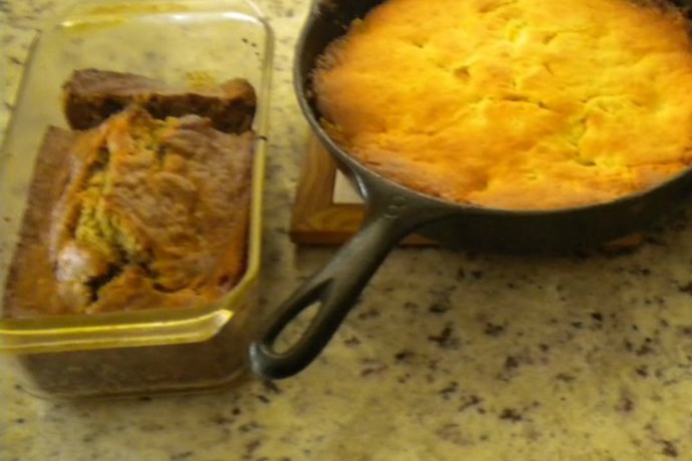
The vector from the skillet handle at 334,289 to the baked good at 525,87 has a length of 191 mm.
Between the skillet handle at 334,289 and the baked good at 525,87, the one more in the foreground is the skillet handle.
